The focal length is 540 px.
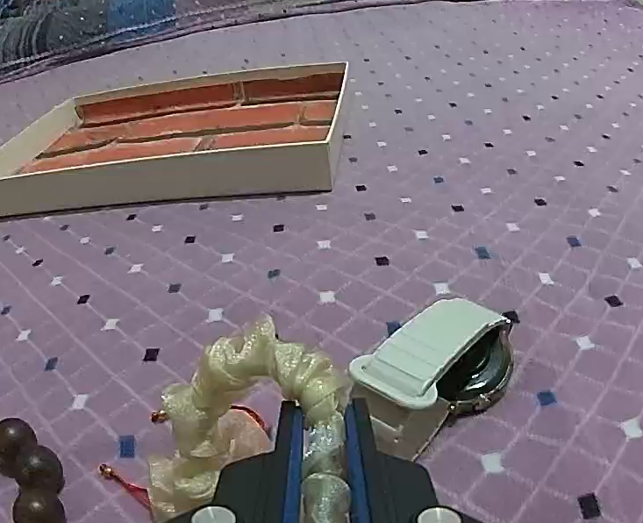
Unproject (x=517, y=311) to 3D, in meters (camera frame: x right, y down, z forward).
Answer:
(0.088, 0.022, 0.231)

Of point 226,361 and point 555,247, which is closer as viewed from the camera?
point 226,361

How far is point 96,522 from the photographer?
16.0 centimetres

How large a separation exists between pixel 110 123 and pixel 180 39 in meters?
0.583

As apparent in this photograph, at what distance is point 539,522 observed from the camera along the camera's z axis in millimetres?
143

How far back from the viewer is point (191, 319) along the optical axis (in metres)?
0.250

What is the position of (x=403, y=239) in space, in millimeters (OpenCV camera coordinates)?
(44, -12, 292)

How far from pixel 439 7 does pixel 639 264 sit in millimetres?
967

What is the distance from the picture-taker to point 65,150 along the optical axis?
51.4cm

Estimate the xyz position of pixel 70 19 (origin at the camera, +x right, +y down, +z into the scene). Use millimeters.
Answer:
(-600, -589, 1117)

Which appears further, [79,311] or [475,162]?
[475,162]

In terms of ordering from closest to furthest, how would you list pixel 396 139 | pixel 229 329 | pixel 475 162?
pixel 229 329 < pixel 475 162 < pixel 396 139

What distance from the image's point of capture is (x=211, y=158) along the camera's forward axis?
1.161ft

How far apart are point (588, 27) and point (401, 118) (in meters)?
0.583

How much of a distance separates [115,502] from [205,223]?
20.0 cm

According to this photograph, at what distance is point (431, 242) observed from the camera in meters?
0.287

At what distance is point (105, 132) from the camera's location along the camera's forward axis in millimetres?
548

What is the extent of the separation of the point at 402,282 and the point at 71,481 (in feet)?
0.561

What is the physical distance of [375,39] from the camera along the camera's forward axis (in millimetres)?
787

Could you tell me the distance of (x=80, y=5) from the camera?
115.5 cm

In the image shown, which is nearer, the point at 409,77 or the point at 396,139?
the point at 396,139

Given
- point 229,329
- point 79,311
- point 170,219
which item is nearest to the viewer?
point 229,329

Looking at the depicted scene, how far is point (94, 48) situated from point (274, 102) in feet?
2.624
